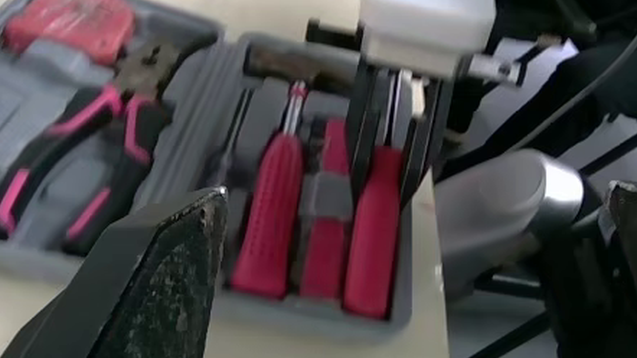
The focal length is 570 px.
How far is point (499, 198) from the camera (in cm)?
47.0
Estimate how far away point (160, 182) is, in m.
0.255
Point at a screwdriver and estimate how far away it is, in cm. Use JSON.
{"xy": [373, 243], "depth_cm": 26.1}
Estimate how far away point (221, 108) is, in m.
0.304
